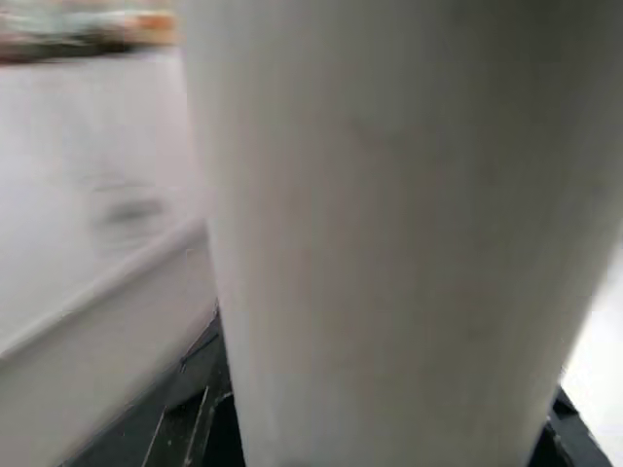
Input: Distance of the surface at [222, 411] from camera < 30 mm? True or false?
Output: false
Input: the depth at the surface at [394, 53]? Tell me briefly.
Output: The camera is 41 mm from the surface at [394, 53].
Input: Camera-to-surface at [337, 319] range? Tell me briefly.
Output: It's about 54 mm away.
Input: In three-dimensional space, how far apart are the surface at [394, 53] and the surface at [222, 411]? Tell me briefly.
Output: Just about 57 mm.
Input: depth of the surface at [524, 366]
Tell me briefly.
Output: The depth is 56 mm.
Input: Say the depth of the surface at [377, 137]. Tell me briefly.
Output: Its depth is about 44 mm.
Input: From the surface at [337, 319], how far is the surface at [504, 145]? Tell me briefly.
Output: Straight line: 30 mm.
